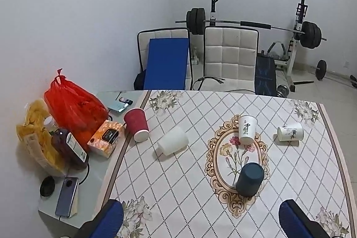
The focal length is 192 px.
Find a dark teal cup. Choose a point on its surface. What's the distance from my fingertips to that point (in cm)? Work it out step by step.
Where the fingertips would meet: at (200, 194), depth ≈ 13.1 cm
Dark teal cup: at (249, 178), depth ≈ 47.6 cm
Ahead = object depth − fingertip depth = 47.6 − 13.1 = 34.5 cm
Right of the fingertips ≈ 12.7 cm
Down from the fingertips ≈ 5.4 cm
Total distance = √(ahead² + right² + down²) = √(34.5² + 12.7² + 5.4²) = 37.2 cm
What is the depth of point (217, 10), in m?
1.89
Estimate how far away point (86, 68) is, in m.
0.79
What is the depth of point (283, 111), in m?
0.77
